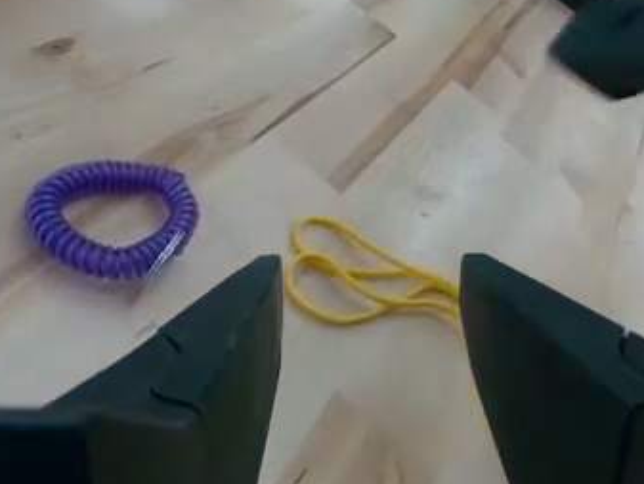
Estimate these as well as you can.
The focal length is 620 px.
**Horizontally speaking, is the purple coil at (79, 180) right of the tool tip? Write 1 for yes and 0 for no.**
0

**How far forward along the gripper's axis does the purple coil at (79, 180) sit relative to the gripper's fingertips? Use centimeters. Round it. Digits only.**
10

